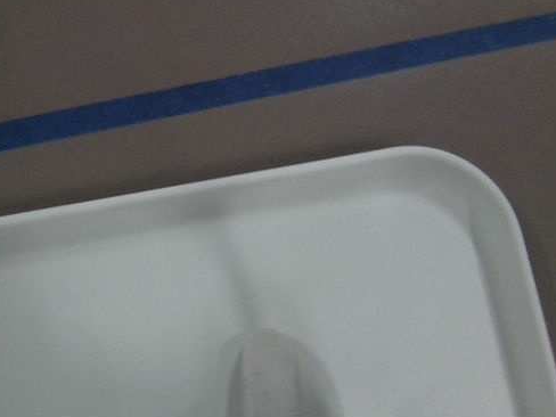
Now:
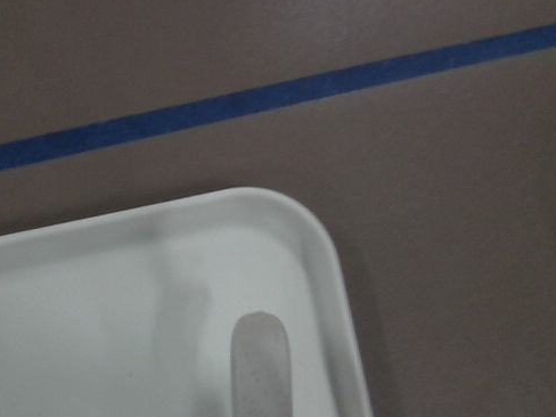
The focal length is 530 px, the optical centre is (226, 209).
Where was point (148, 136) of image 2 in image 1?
[291, 90]
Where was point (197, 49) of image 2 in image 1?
out of view
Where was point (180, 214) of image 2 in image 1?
[334, 176]
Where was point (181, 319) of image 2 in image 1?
[334, 294]
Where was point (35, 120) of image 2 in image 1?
[167, 72]
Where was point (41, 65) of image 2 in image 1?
[172, 13]
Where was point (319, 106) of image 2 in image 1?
[481, 57]
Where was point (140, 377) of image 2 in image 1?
[291, 358]
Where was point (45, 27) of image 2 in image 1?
out of view
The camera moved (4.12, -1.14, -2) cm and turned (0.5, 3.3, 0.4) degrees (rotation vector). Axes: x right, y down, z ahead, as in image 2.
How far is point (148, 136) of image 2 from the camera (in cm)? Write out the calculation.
In image 1: (291, 90)
Lens distortion: small
With the camera's turn undone = (291, 90) rotated by (-0.5, -3.3, -0.4) degrees = (259, 95)
Shift in x = 259 - 148 = 111 px
Pixels from centre = 259 - 226 = 33 px
Depth = (focal length * move right - pixels from centre * move ahead) / shift = (530 * 4.12 - 33 * (-2)) / 111 = (2183.6 - (-66)) / 111 = 2249.6 / 111 = 20.3 cm
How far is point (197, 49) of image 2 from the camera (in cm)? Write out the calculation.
In image 1: out of view, so can't triangulate
Estimated depth ≈ 21.1 cm
